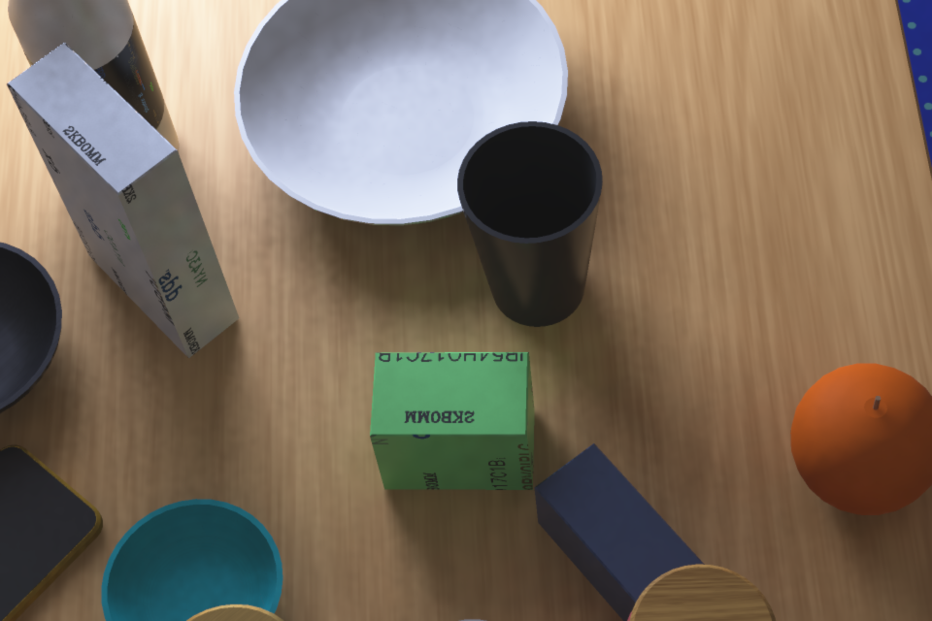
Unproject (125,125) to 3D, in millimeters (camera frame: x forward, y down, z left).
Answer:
(894, -88, 161)

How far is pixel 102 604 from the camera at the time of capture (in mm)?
928

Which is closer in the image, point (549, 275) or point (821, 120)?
point (549, 275)

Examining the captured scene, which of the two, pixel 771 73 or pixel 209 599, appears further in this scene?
pixel 771 73

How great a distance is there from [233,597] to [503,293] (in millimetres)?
208

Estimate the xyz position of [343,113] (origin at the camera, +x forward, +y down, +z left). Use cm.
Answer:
(108.4, -11.4, 7.1)

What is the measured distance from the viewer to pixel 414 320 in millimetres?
1018

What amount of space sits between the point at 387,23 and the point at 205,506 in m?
0.319

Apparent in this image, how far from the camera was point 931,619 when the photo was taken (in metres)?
0.914

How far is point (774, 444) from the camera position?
966mm

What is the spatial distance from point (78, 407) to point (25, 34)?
0.654 feet

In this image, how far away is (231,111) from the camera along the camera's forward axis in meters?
1.096

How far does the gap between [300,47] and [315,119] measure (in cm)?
4.5

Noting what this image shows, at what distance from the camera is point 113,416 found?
100.3 cm

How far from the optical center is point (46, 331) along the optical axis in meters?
1.017

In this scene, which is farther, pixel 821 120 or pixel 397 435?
pixel 821 120

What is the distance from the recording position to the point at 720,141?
1.060 m
